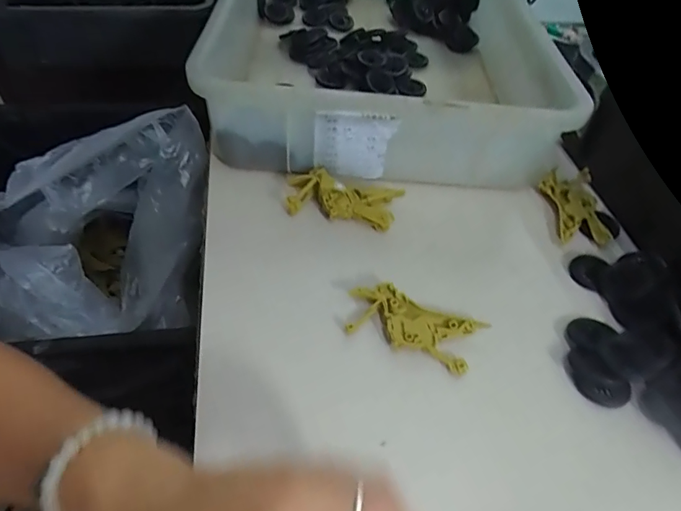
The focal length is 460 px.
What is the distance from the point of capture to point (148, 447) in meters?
0.22

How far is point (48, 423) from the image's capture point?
271mm

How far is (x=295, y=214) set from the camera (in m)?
0.42

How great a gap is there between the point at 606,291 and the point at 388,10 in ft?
1.83

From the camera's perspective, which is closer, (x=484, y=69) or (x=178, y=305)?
(x=178, y=305)

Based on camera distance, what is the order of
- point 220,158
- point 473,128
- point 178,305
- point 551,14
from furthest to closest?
point 551,14, point 178,305, point 220,158, point 473,128

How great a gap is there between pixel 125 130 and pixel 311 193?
0.23 meters

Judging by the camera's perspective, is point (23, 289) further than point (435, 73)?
No

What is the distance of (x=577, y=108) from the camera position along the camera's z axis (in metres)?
0.40

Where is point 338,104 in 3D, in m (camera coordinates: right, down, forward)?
(-0.002, -0.127, 0.384)

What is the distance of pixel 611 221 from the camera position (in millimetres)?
449

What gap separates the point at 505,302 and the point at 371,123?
0.625 feet

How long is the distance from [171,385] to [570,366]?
0.40 m

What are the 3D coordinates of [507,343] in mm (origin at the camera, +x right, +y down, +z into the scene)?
(128, 67, 349)

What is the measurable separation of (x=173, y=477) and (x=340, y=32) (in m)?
0.64

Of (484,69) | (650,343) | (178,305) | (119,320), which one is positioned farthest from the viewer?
(484,69)

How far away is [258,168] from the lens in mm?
458

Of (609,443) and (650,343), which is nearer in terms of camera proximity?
(609,443)

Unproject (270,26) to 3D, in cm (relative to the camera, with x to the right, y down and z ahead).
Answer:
(-10.4, -33.9, 67.5)

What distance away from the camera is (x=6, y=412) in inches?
10.31

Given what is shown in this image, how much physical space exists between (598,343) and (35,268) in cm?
54.7

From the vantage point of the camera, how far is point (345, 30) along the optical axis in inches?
26.56

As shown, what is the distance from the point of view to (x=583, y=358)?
1.117ft
